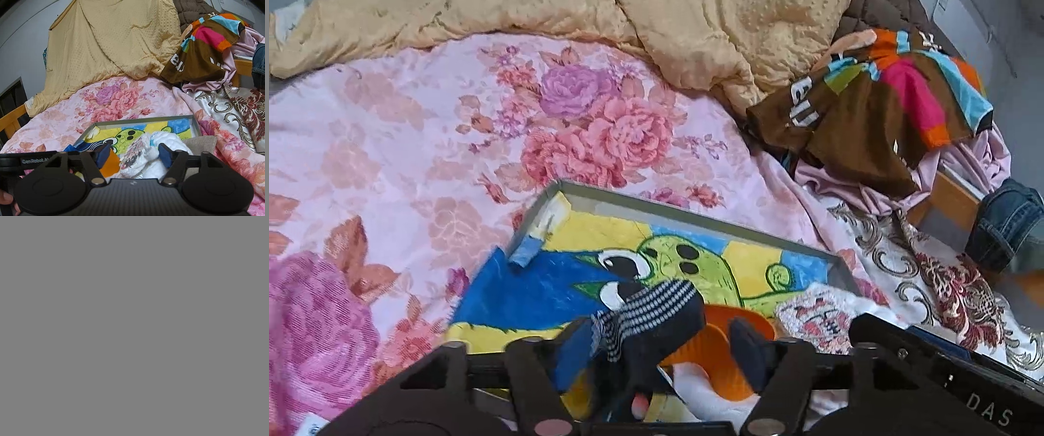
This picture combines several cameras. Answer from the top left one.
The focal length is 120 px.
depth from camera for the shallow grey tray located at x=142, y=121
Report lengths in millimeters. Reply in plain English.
The z-distance from the camera to the shallow grey tray located at x=142, y=121 is 402 mm.

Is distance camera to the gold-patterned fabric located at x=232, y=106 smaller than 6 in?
no

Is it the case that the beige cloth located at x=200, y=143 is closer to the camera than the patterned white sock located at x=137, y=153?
yes

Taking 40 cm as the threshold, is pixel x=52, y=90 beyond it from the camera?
yes

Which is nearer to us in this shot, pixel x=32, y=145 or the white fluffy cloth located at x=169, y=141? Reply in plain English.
Of pixel x=32, y=145 and the white fluffy cloth located at x=169, y=141, nearest the camera position is the white fluffy cloth located at x=169, y=141.

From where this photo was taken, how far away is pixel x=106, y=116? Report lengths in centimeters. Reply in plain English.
Pixel x=106, y=116 is at a depth of 54.1 cm.

